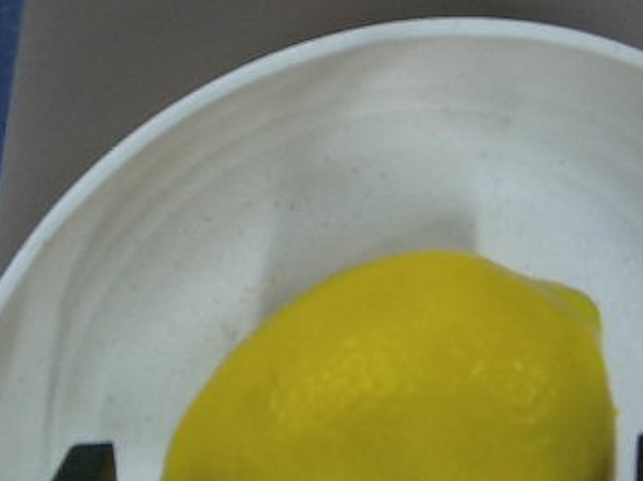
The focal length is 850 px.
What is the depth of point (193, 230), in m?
0.18
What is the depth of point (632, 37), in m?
0.19
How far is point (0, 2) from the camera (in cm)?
17.0
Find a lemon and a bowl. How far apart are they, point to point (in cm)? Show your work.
Lemon: pixel (406, 434), depth ≈ 15.4 cm
Bowl: pixel (563, 155), depth ≈ 18.2 cm
Gap in the image plane ≈ 6.2 cm
Depth gap = 18.2 - 15.4 = 2.8 cm
Straight-line distance = √(gap in the image plane² + depth gap²) = √(6.2² + 2.8²) = 6.8 cm
